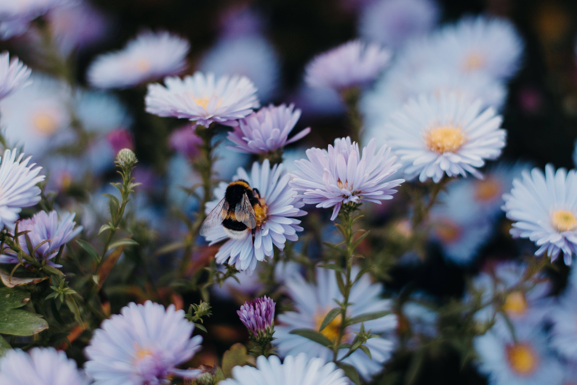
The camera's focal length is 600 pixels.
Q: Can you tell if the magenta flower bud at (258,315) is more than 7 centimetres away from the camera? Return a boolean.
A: true
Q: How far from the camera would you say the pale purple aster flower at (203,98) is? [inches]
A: The depth is 8 inches.
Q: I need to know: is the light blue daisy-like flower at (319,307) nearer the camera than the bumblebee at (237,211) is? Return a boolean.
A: false
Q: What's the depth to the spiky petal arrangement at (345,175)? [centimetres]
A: Somewhere near 16 centimetres.
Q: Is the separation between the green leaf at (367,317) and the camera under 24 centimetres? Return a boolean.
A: true
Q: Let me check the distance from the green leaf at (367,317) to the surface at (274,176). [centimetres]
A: They're about 5 centimetres apart.
